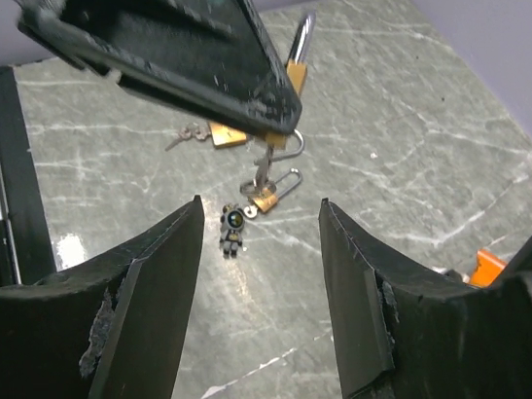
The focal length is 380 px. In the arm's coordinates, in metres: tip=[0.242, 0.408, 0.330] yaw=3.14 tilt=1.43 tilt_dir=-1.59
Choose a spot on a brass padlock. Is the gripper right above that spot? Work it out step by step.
Brass padlock: pixel (265, 203)
Where the gripper would land: (235, 332)
Offset right in the picture: about 0.029 m
Offset up in the picture: about 0.150 m
Picture right, in the arm's axes = (cos(yaw), sin(yaw)) = (cos(3.14), sin(3.14)) = (-1.000, 0.002)
Picture up, in the arm's axes = (-sin(yaw), cos(yaw)) = (-0.002, -1.000)
Move = offset right * picture right + offset up * picture up = 0.029 * (-1.000, 0.002) + 0.150 * (-0.002, -1.000) = (-0.029, -0.150) m
New position = tip + move = (0.242, 0.408) + (-0.029, -0.150) = (0.213, 0.258) m
Distance to move = sqrt((-0.029)^2 + (-0.150)^2) = 0.153 m
Lined up (within 0.02 m)? 0.153 >= 0.02, so no
